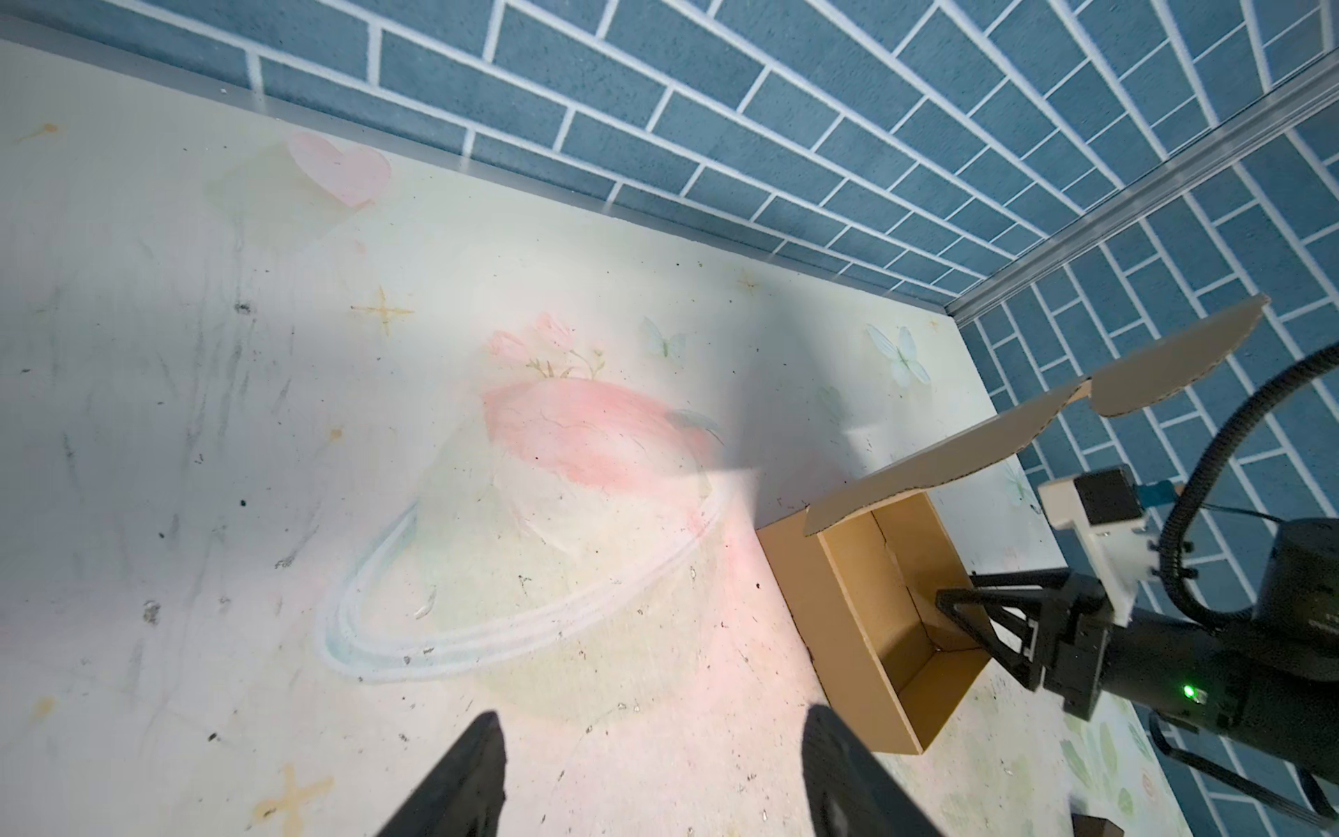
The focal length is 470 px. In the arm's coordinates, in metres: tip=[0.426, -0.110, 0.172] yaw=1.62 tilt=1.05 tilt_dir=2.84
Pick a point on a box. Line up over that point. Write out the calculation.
Box: pixel (862, 556)
Spot straight below the gripper: (475, 714)
Error right in the image ≈ 0.300 m
Error up in the image ≈ 0.110 m
Image right, in the arm's axes = (cos(yaw), sin(yaw)) = (cos(1.62), sin(1.62)) = (-0.049, 0.999)
Image up, in the arm's axes = (-sin(yaw), cos(yaw)) = (-0.999, -0.049)
Move = error right · image right + error up · image up = 0.300 · (-0.049, 0.999) + 0.110 · (-0.999, -0.049) = (-0.125, 0.294) m
Target = tip + move = (0.426, -0.110) + (-0.125, 0.294) = (0.301, 0.184) m
Length of the move = √((-0.125)² + 0.294²) = 0.319 m
Lined up before the move (within 0.02 m)? 0.319 ≥ 0.02, so no
